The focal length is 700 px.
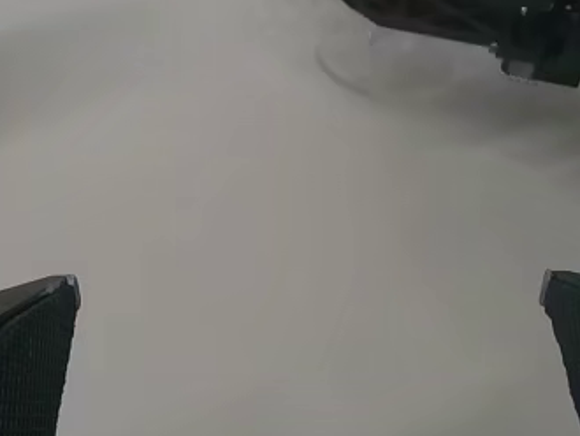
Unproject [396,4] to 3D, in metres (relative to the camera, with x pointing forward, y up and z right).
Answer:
(0.259, 0.078, 0.039)

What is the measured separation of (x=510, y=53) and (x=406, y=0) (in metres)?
0.042

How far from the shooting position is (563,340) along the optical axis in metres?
0.100

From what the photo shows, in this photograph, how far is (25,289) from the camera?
0.093 m

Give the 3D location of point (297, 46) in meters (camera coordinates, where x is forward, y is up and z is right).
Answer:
(0.312, 0.076, 0.004)

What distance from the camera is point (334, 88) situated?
0.292m

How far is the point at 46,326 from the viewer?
0.291ft

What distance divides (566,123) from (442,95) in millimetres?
50

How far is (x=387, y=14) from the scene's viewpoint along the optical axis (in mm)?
266

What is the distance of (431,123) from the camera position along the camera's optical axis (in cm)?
27.9

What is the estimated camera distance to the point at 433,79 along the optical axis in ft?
0.988

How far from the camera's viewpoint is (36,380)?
8.3 centimetres

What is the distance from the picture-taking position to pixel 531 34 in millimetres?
237

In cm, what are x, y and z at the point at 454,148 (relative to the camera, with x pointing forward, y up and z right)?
(27.0, 2.6, 6.3)
